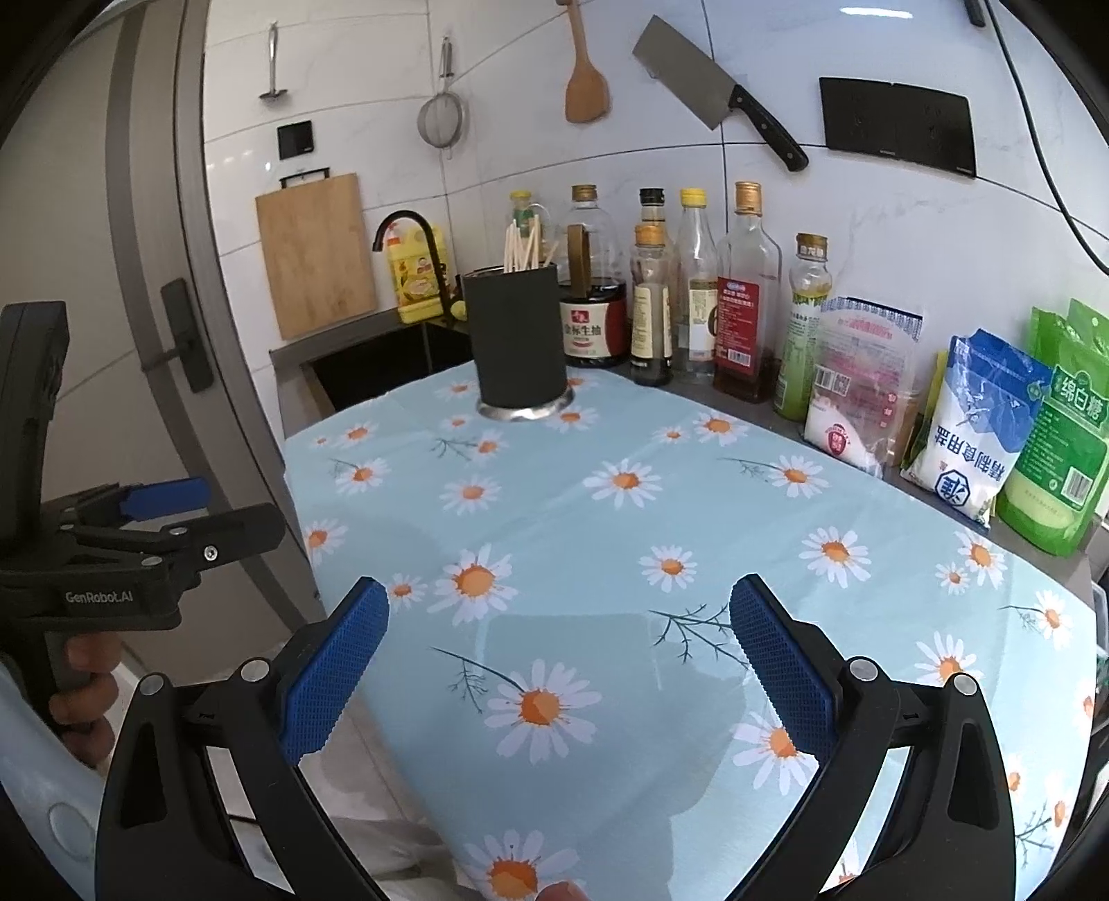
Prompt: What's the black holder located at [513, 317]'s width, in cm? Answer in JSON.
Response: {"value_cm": 9.9}

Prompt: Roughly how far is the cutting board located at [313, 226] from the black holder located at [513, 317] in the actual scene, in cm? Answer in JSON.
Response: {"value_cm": 72.3}

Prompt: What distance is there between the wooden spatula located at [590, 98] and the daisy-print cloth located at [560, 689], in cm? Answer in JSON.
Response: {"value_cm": 72.9}

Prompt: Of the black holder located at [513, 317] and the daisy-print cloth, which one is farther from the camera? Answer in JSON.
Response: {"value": "black holder"}

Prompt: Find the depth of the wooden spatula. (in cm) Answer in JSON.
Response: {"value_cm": 47.5}

